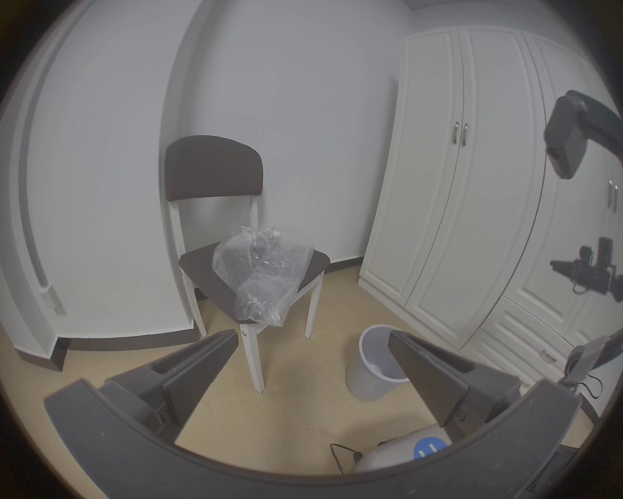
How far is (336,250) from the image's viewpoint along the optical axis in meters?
1.255

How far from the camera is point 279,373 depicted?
564 millimetres

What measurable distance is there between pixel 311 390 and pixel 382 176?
4.623 ft

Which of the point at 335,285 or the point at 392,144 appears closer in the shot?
the point at 392,144

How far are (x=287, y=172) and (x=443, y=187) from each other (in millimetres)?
779

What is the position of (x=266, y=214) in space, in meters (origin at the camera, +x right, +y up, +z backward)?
(-0.233, 0.184, -0.856)

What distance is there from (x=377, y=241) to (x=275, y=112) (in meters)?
0.924

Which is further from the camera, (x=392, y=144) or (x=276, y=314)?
(x=392, y=144)

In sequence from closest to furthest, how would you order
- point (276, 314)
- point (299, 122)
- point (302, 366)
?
1. point (276, 314)
2. point (302, 366)
3. point (299, 122)

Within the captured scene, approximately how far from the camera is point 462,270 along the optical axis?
0.601 m

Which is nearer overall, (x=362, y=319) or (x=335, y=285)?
(x=362, y=319)

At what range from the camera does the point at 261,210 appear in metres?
0.834

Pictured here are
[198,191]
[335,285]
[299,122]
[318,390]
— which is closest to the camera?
[198,191]

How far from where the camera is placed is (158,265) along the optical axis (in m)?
0.433

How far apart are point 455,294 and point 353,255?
845mm

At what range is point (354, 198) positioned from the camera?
113.6 cm

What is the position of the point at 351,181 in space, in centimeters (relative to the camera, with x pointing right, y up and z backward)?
(26.9, 45.4, -105.5)

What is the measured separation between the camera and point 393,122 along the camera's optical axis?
101.6 centimetres

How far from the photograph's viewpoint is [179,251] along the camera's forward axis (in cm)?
46.0

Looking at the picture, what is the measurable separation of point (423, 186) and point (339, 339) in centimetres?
87.3

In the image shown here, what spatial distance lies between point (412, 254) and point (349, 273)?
602 millimetres

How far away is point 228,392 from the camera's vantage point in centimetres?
45.2

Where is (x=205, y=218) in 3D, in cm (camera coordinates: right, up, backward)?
(-49.1, 14.5, -69.6)
